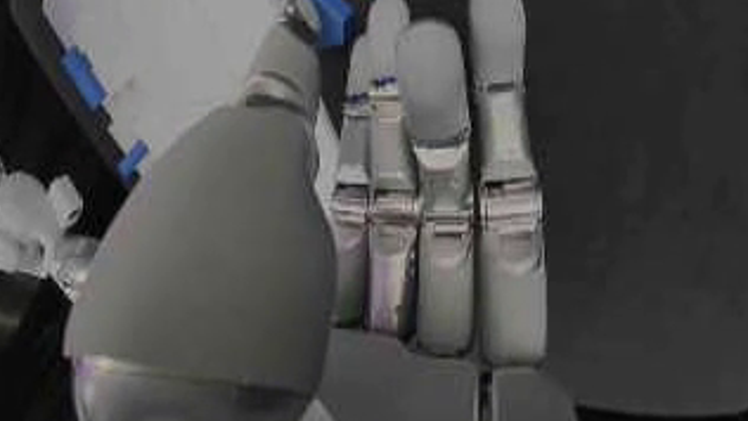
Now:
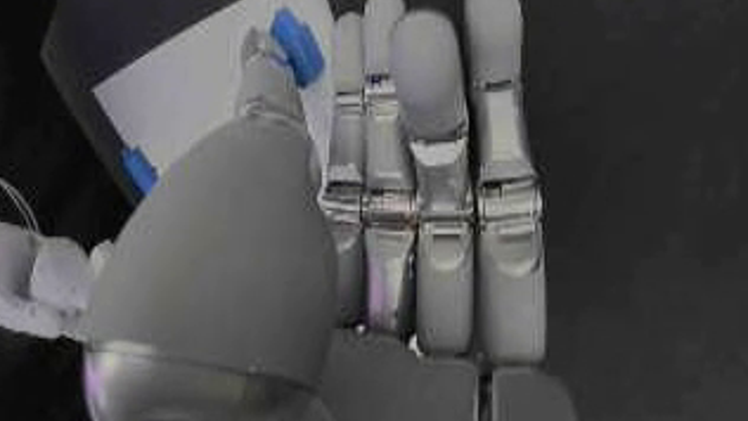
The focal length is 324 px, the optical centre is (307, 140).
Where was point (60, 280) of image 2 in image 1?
[21, 213]
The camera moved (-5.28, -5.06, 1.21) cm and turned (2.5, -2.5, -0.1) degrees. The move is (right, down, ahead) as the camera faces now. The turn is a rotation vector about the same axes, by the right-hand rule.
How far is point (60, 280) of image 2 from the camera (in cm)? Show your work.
Same point in image 1: (21, 213)
Lens distortion: too large to triangulate
Depth by eye ≈ 31.1 cm
